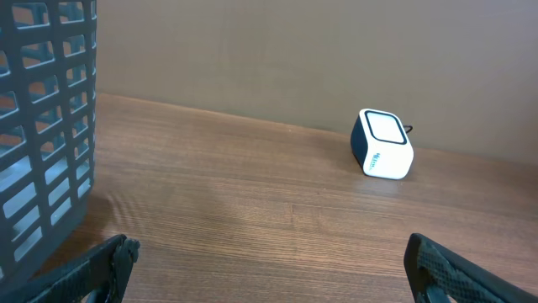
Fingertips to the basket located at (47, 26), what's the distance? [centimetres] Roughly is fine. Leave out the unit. 19
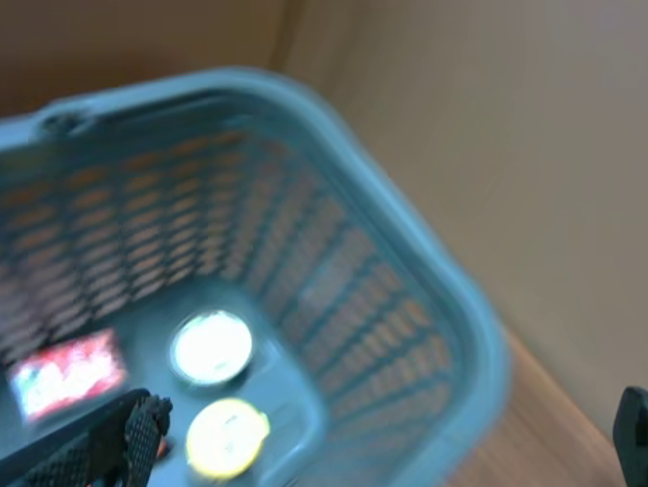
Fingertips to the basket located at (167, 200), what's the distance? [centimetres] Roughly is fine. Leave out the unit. 33
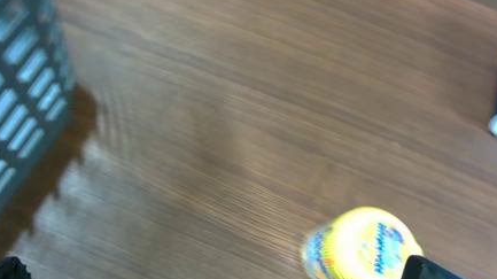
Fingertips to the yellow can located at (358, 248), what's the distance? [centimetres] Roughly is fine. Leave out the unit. 18
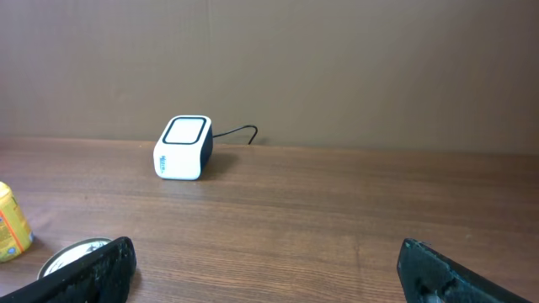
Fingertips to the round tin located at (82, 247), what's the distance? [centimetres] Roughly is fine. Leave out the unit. 31
